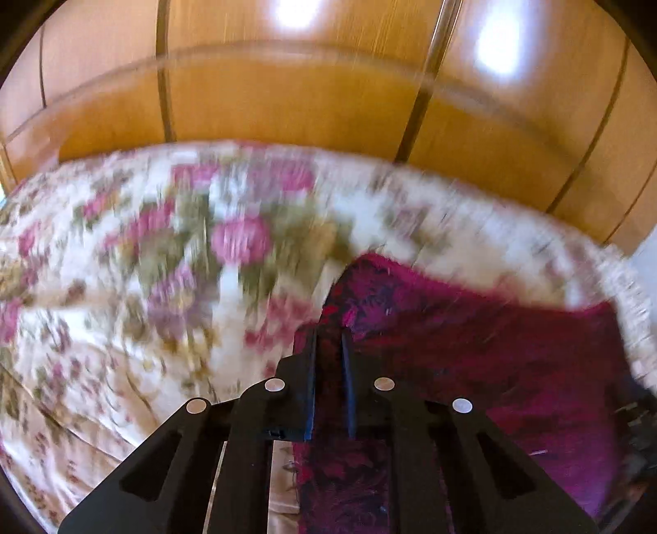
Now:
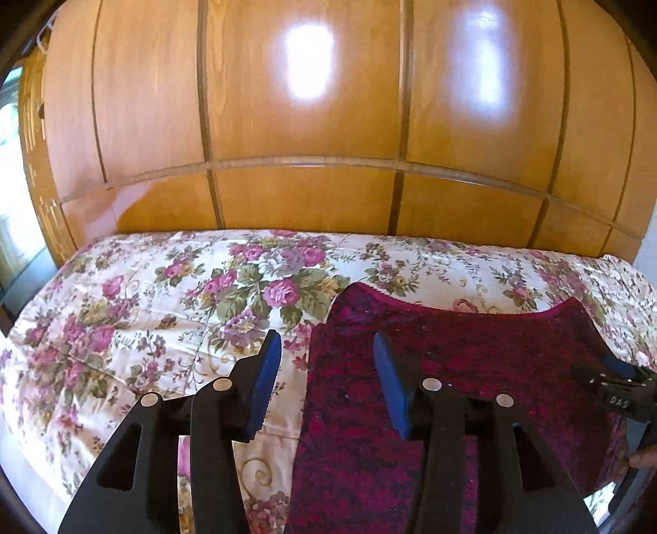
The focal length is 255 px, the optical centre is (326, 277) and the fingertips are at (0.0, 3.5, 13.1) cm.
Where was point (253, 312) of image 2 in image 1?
[193, 273]
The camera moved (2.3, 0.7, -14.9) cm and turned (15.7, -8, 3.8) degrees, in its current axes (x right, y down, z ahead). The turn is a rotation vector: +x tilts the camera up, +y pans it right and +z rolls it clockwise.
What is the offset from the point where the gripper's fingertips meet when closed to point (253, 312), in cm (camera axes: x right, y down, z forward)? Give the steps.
Same point in image 1: (193, 273)
Lens distortion: significant, but it mostly cancels in the depth
Without the rotation = (193, 273) rotated by (-15.7, 8, -3.8) degrees = (234, 350)
Shift in y = 350 - 312 = 38 px
Pixels from centre = 350 - 277 = 73 px
Depth = (focal length × move down - pixels from centre × move ahead) / shift = (255 × 0.7 - 73 × (-14.9)) / 38 = (178.5 - (-1087.7)) / 38 = 1266.2 / 38 = 33.3 cm
Right of the camera ≈ -10.0 cm
Down from the camera ≈ 4.7 cm
Offset = (right, down, depth) - fingertips = (-10.0, 4.7, 33.3) - (0.0, 3.5, 13.1) = (-10.0, 1.2, 20.2) cm
Would closing now pinch that exact spot? no
